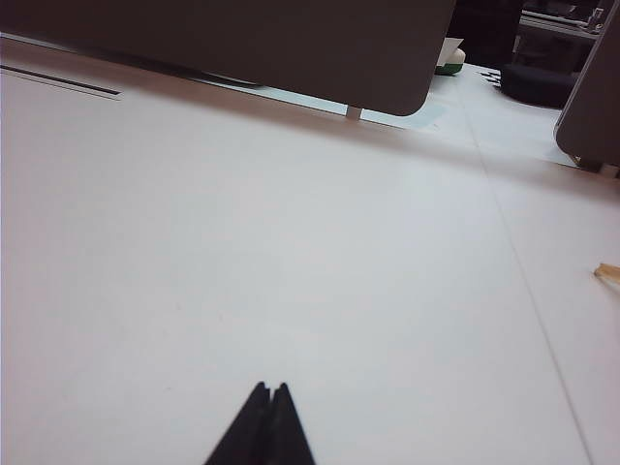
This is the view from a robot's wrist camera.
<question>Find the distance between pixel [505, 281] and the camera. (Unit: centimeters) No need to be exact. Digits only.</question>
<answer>41</answer>
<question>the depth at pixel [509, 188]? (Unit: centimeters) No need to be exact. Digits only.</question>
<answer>60</answer>
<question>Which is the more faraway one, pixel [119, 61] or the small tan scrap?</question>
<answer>pixel [119, 61]</answer>
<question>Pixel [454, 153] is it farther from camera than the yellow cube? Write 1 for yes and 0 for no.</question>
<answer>not in this picture</answer>
